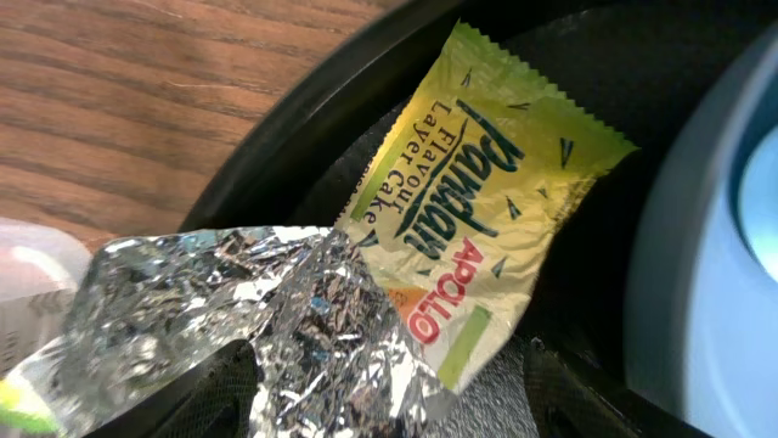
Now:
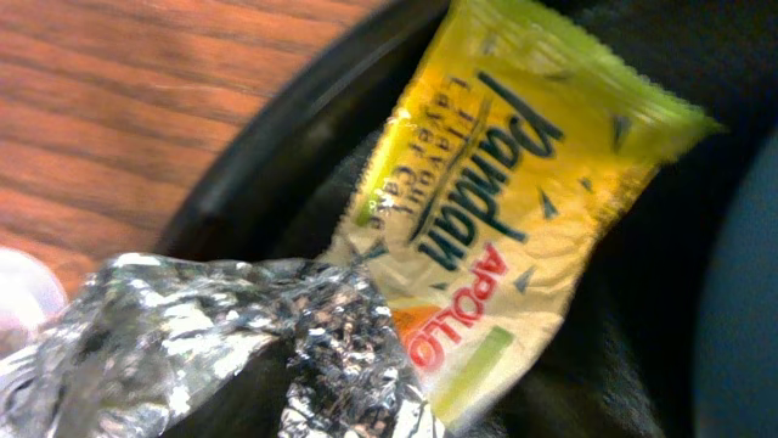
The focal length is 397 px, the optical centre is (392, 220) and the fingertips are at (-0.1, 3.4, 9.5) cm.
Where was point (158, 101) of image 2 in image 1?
[177, 98]
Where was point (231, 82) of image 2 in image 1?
[242, 81]
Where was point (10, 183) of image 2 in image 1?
[45, 170]
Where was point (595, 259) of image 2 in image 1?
[553, 249]
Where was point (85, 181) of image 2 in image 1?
[113, 169]
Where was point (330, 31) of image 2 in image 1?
[328, 37]
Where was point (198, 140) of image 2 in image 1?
[213, 132]
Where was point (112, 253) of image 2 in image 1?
[138, 232]
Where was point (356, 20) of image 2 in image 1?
[352, 28]
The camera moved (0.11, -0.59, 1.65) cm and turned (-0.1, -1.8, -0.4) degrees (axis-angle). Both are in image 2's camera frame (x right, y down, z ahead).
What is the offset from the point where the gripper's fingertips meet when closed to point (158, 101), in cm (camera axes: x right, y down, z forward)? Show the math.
Same point in image 1: (177, 98)
Lens distortion: small
Without the rotation = (177, 98) rotated by (0.1, 1.8, 0.4) degrees = (194, 98)
Shift in x = 194 − 158 = 36 px
Pixels from centre = 194 − 392 = -198 px
Depth = (focal length × move right − pixels from centre × move ahead) ÷ shift = (397 × 0.11 − (-198) × 1.65) ÷ 36 = (43.67 − (-326.7)) ÷ 36 = 370.37 ÷ 36 = 10.3 cm
Right of the camera = (x − centre x) × depth ÷ focal length = (158 − 392) × 10.3 ÷ 397 = -6.1 cm
Down from the camera = (y − centre y) × depth ÷ focal length = (101 − 220) × 10.3 ÷ 397 = -3.1 cm
From the fingertips = (right, down, depth) − fingertips = (-6.1, -3.1, 10.3) − (-0.1, 3.4, 9.5) = (-6.0, -6.5, 0.8) cm
Is that point where the fingertips would close? no
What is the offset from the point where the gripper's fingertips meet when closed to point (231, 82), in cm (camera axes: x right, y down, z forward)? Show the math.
Same point in image 1: (242, 81)
Lens distortion: small
Without the rotation = (242, 81) rotated by (0.1, 1.8, 0.4) degrees = (257, 81)
Shift in x = 257 − 231 = 26 px
Pixels from centre = 257 − 392 = -135 px
Depth = (focal length × move right − pixels from centre × move ahead) ÷ shift = (397 × 0.11 − (-135) × 1.65) ÷ 26 = (43.67 − (-222.75)) ÷ 26 = 266.42 ÷ 26 = 10.2 cm
Right of the camera = (x − centre x) × depth ÷ focal length = (231 − 392) × 10.2 ÷ 397 = -4.1 cm
Down from the camera = (y − centre y) × depth ÷ focal length = (82 − 220) × 10.2 ÷ 397 = -3.5 cm
From the fingertips = (right, down, depth) − fingertips = (-4.1, -3.5, 10.2) − (-0.1, 3.4, 9.5) = (-4.0, -6.9, 0.7) cm
Is that point where the fingertips would close? no
